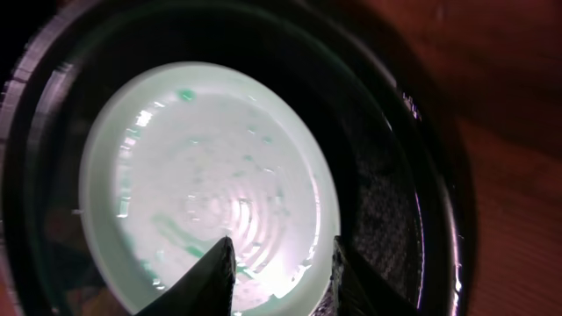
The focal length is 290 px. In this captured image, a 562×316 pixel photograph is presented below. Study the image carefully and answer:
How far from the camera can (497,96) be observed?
141 mm

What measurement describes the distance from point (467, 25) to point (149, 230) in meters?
0.233

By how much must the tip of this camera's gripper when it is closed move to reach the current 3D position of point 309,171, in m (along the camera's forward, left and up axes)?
(0.069, -0.018, 0.026)

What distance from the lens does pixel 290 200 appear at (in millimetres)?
170

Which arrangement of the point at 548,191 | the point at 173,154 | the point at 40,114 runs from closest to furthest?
the point at 548,191 → the point at 173,154 → the point at 40,114

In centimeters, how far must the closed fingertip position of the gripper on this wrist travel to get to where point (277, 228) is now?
8.0

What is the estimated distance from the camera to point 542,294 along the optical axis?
14.4 cm

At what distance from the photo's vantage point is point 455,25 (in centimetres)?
14.4

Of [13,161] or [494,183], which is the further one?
[13,161]

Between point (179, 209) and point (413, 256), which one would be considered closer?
point (413, 256)

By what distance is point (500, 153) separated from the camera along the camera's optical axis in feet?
0.470

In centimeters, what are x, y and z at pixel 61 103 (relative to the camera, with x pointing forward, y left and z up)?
(23.1, 17.8, 4.4)

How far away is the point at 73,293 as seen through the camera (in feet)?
0.822

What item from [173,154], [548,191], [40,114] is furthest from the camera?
[40,114]

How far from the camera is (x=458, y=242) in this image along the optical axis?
14.8 cm

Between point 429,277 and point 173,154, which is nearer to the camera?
point 429,277

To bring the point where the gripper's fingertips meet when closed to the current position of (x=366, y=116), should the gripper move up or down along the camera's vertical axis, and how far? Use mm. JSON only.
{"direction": "up", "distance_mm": 57}

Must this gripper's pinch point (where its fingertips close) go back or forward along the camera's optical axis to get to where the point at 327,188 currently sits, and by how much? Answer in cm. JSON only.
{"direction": "forward", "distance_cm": 6.6}

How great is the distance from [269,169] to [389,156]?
2.71 inches

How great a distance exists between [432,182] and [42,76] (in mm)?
292

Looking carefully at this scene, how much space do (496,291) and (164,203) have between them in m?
0.206

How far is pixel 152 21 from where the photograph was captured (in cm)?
19.3

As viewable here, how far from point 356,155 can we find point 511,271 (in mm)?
100

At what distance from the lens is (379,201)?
159 millimetres

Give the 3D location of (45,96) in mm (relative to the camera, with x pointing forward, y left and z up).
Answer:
(231, 191, 50)

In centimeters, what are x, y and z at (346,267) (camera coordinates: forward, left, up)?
(7.5, -1.8, -2.9)
